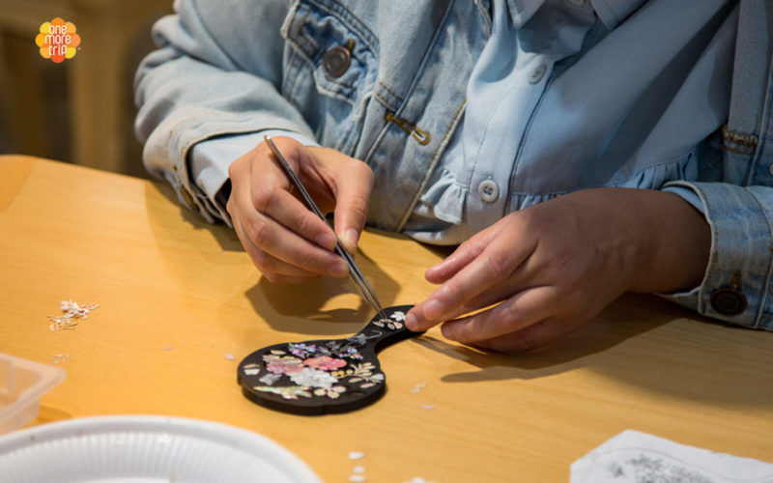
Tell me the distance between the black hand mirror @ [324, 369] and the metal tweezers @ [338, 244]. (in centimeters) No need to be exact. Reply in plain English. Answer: Measured point to point, the black hand mirror @ [324, 369] and the metal tweezers @ [338, 244] are 9 centimeters apart.
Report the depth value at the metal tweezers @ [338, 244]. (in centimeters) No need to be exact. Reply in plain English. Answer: The distance between the lens and the metal tweezers @ [338, 244] is 65 centimeters.
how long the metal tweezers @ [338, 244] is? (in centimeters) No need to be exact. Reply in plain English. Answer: Tip to tip, the metal tweezers @ [338, 244] measures about 13 centimeters.
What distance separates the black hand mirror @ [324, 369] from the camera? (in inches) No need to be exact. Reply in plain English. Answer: From the lens, the black hand mirror @ [324, 369] is about 23 inches away.
